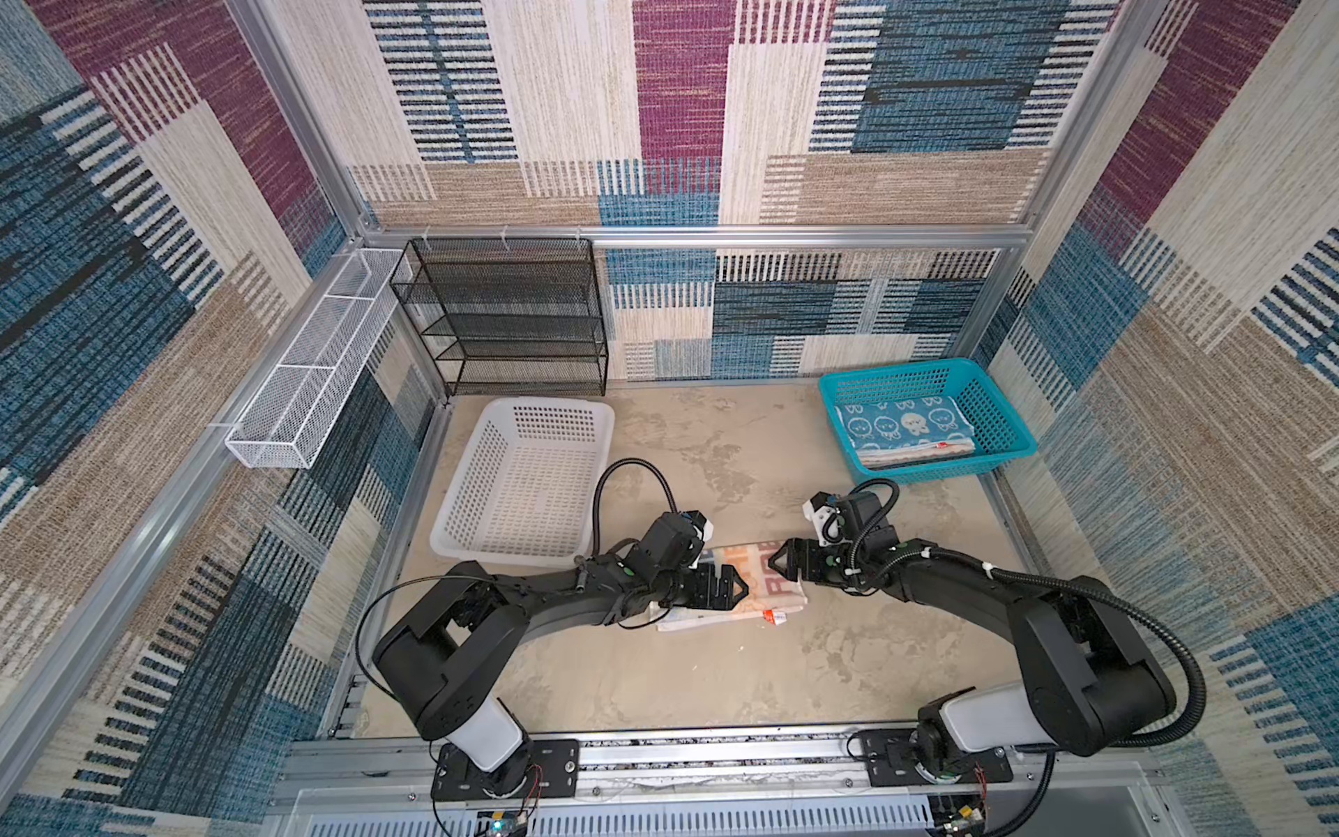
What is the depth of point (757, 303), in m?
1.115
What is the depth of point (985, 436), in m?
1.077
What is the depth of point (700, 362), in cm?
122.6
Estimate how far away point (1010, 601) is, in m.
0.481
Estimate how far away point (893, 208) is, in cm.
94.9
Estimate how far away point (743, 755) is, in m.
0.784
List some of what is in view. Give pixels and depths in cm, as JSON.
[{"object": "blue bunny pattern towel", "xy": [913, 427], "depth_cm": 109.9}, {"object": "white wire mesh tray", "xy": [352, 312], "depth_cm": 87.1}, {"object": "black wire shelf rack", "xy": [497, 315], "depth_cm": 111.9}, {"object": "teal plastic basket", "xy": [1000, 435], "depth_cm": 104.3}]
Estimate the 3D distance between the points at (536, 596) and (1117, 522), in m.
0.852
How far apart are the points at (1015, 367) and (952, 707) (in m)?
0.692
